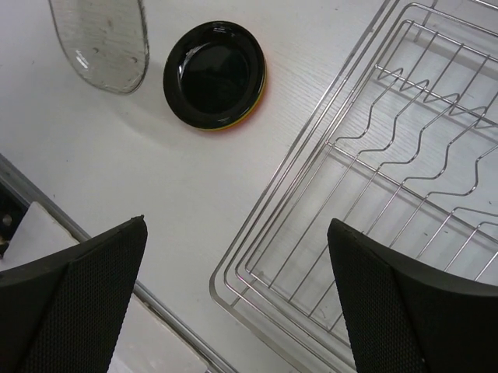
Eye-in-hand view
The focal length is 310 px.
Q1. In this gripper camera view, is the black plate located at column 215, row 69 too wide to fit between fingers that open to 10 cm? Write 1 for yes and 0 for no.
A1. 1

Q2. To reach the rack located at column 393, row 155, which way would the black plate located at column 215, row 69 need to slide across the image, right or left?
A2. Right

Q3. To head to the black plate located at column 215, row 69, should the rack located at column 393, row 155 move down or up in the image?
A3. Up

